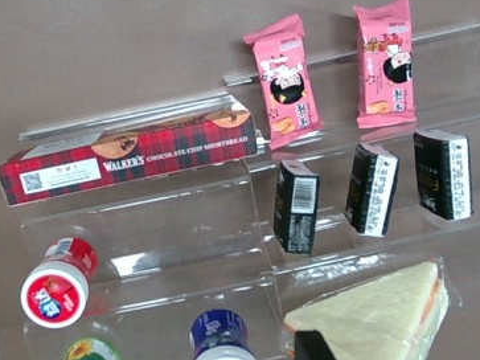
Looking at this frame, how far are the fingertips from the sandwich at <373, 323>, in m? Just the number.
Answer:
0.307
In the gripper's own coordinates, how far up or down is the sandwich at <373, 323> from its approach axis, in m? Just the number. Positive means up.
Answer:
-0.107
